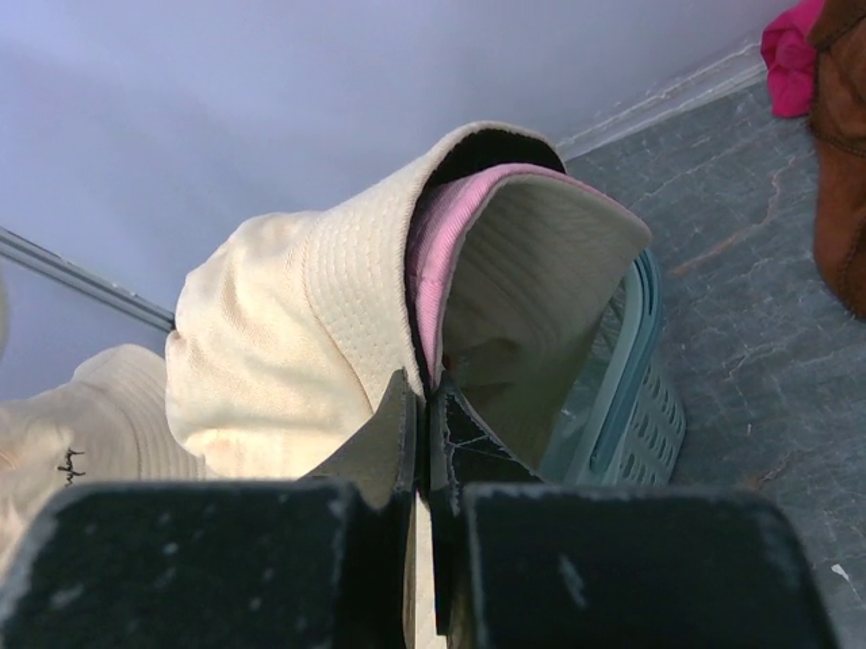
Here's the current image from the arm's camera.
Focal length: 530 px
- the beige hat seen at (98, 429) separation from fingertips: 36 centimeters
